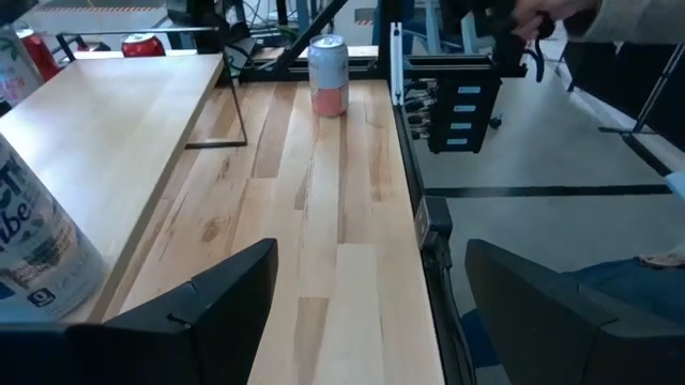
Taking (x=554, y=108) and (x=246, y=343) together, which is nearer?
(x=246, y=343)

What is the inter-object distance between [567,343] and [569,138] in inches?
91.89

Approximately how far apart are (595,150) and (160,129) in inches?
87.80

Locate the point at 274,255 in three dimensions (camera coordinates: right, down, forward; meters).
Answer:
(-0.021, 0.018, 0.103)

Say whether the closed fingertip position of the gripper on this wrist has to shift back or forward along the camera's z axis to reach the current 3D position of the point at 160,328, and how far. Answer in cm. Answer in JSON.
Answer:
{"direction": "back", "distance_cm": 5.4}

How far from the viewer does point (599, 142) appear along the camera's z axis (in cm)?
195.2

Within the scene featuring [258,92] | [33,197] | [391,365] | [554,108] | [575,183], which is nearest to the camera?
[33,197]

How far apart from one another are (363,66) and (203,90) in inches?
16.50

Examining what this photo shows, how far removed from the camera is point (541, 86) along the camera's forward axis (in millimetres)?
2470

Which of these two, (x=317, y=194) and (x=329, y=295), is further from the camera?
(x=317, y=194)

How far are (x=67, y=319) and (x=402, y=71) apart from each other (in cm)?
59.9

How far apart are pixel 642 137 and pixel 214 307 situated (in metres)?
2.58

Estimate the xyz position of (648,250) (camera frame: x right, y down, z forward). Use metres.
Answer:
(1.239, 0.226, 1.399)

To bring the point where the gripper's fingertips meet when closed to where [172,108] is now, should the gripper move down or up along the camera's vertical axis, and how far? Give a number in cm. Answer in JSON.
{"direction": "up", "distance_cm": 10.9}

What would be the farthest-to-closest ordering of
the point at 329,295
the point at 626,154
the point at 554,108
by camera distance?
the point at 554,108
the point at 626,154
the point at 329,295

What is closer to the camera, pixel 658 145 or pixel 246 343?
pixel 246 343

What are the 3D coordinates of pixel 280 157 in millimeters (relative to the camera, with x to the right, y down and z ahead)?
(-97, -58, 530)

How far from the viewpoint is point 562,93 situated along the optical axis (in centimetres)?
238.2

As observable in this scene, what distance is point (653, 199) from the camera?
1615 mm

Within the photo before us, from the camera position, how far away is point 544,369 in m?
0.07

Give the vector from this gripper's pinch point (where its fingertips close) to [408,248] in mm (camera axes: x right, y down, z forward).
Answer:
(63, 42, 291)

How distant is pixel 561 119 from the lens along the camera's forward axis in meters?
2.14

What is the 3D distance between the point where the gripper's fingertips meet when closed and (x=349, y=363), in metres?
0.24

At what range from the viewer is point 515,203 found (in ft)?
5.30

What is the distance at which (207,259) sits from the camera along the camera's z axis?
39.4cm

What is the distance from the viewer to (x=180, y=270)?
38.3cm

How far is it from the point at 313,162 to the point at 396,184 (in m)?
0.13
